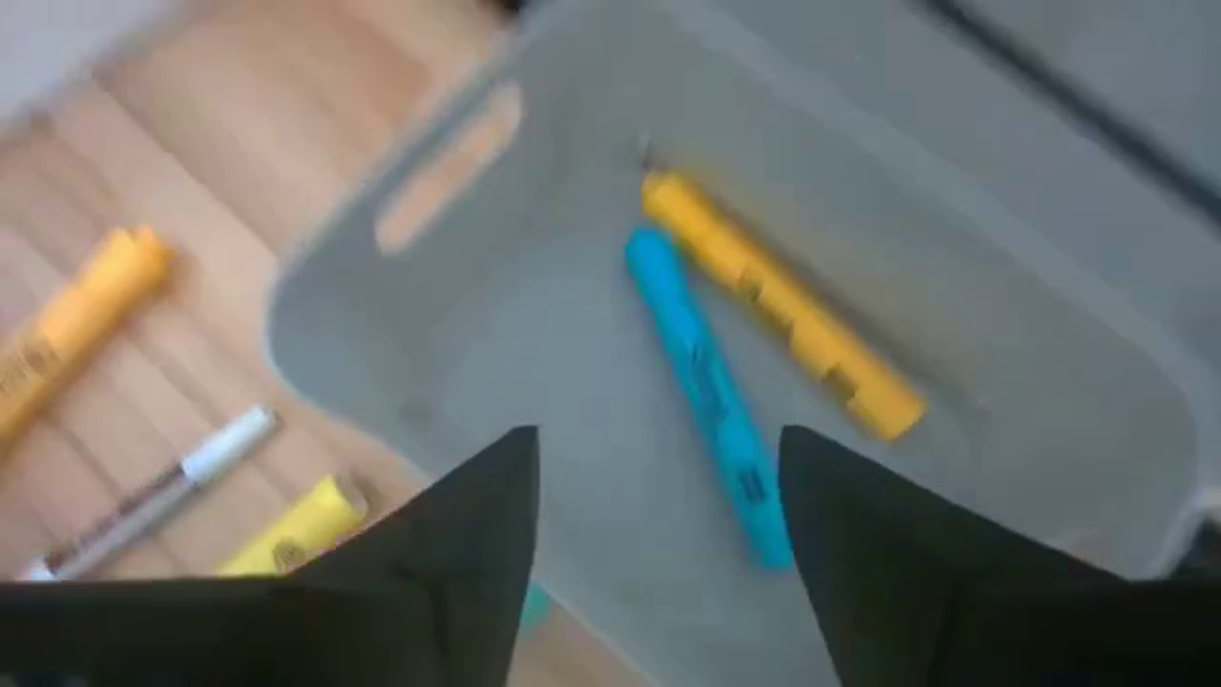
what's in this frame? A blurry view past dark gripper fingers of a gray bin with colored markers in it, and more markers on the wood surface beside it.
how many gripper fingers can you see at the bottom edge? There are two gripper fingers.
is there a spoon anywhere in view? No, no spoon.
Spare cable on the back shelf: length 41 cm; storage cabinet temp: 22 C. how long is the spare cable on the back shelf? 41 cm
